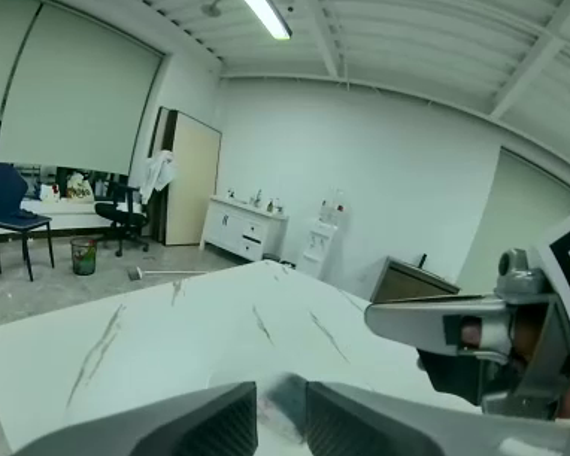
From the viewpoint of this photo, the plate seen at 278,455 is 0.13 meters away.
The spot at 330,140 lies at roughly 2.86 meters from the camera.
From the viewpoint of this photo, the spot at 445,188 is 2.33 meters away.
